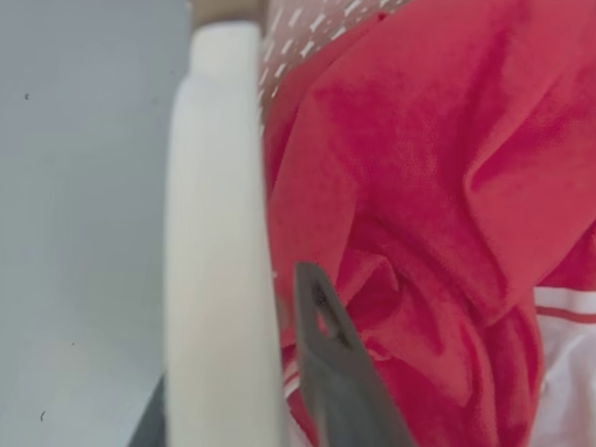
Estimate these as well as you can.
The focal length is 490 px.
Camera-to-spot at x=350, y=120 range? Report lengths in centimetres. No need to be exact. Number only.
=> 13
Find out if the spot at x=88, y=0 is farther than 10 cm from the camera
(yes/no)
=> Yes
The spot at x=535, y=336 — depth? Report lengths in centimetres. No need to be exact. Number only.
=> 15
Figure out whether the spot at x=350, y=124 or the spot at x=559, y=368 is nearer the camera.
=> spot at x=350, y=124
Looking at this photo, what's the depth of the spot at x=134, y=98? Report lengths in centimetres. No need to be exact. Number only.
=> 20
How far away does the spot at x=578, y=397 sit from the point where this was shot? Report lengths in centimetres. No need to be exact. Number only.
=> 15
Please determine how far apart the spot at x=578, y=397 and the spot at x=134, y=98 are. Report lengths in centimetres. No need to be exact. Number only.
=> 19
